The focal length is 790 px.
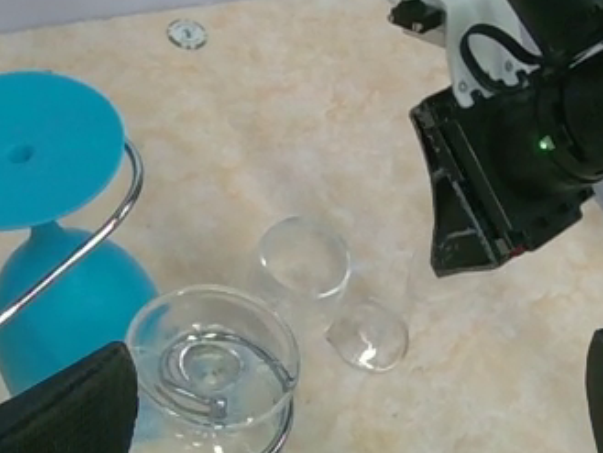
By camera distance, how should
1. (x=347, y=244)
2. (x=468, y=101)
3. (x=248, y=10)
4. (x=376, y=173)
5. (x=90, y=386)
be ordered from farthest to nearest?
(x=248, y=10), (x=376, y=173), (x=347, y=244), (x=468, y=101), (x=90, y=386)

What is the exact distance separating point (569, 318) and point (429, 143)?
1.276ft

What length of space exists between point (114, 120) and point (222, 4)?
60.9 centimetres

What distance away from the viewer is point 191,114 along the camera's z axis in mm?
769

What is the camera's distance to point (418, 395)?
0.66 meters

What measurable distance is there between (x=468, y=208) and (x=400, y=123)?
1.380ft

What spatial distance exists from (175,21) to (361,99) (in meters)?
0.21

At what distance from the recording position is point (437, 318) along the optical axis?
2.319 feet

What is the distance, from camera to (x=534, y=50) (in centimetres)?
40.7

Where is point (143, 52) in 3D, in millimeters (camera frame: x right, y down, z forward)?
(-152, -171, 799)

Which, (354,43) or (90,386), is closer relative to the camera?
(90,386)

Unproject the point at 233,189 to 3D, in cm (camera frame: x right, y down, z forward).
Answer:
(-6.0, -3.3, 73.1)

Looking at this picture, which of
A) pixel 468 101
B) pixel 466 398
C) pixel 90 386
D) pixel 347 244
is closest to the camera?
pixel 90 386

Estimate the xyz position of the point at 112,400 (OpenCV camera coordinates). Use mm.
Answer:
(-31, 29, 133)

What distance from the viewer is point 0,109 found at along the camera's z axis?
0.30 m

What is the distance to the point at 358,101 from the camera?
2.765 ft

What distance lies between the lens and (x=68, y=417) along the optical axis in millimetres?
115

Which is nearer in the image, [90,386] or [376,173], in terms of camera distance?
[90,386]

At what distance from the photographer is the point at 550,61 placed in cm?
35.8

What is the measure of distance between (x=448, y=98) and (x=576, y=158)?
80 millimetres

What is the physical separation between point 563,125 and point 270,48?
0.53 m

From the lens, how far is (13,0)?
2.452ft
